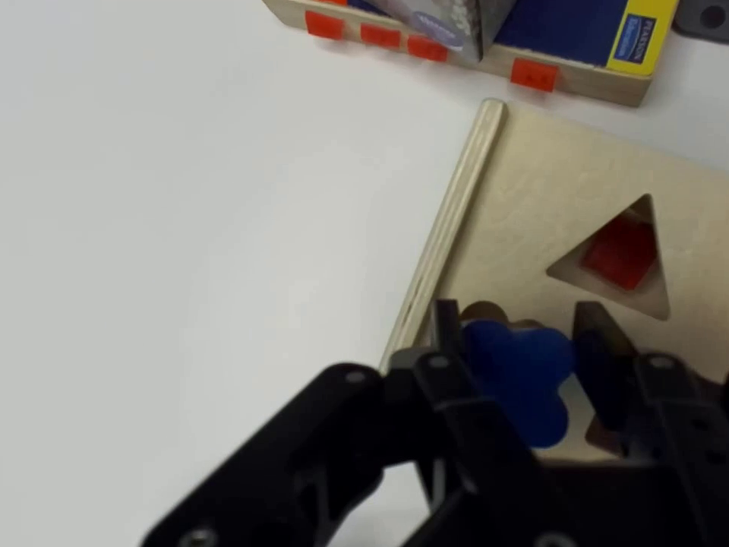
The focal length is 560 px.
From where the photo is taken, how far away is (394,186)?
369 millimetres

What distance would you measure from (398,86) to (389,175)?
59 millimetres

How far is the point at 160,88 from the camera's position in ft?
1.39

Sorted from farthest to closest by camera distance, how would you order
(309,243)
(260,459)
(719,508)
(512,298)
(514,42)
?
1. (309,243)
2. (514,42)
3. (512,298)
4. (260,459)
5. (719,508)

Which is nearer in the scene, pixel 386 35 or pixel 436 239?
pixel 436 239

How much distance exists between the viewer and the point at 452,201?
0.22m

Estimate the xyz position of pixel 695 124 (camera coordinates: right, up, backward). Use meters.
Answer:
(0.195, 0.088, -0.314)

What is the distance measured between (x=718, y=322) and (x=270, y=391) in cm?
28.7

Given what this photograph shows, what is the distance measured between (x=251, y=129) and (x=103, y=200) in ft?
0.43

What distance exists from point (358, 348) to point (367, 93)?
0.17 m

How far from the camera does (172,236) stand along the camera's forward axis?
0.42 metres

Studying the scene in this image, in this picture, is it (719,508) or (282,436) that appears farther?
(282,436)

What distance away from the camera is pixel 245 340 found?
403 mm

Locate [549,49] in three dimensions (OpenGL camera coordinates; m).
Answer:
(0.102, 0.124, -0.301)

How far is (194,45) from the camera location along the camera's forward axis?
1.361 ft

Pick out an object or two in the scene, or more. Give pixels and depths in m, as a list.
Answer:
- raised wooden strip (446, 231): 0.223 m

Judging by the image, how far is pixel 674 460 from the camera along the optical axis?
8.4 centimetres

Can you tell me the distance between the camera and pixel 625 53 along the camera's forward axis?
0.950 feet
